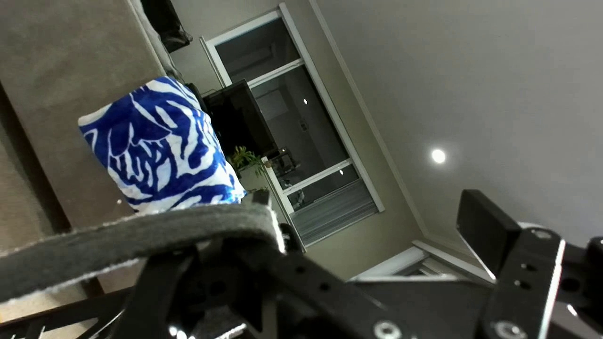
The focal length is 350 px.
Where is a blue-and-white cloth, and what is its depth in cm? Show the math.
Pixel: (149, 135)
Endpoints: (116, 182), (213, 132)
Span in the image = √((213 - 116)² + (182 - 132)²) = 109 px
Actual span ≈ 43.6 cm
Distance = focal length · actual span / span in the image = 350 · 43.6 / 109 = 140.0 cm
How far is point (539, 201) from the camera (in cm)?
218.2
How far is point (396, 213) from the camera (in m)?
4.343
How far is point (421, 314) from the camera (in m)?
0.084
